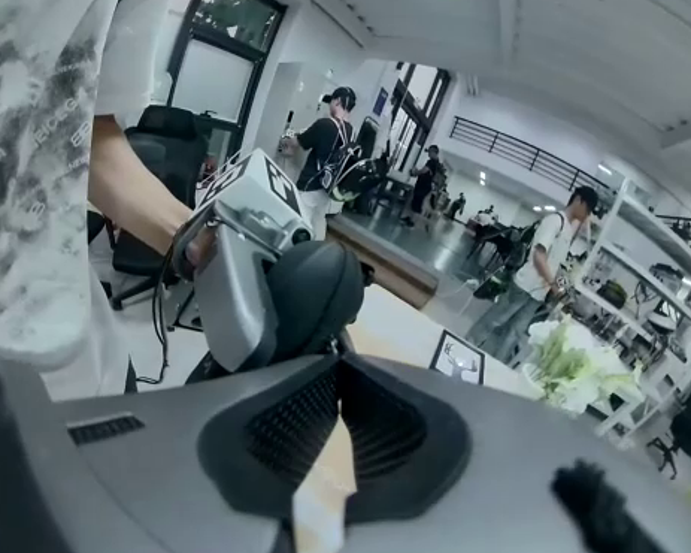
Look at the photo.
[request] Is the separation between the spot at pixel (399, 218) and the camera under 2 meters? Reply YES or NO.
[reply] NO
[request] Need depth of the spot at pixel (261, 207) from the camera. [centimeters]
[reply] 15.8 centimeters
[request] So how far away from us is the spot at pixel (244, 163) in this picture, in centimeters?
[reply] 15.6 centimeters
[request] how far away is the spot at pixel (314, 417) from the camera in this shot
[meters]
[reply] 0.094 meters
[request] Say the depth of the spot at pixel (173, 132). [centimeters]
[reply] 96.8 centimeters
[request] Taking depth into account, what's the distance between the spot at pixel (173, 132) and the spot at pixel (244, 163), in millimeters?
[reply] 1448 millimeters
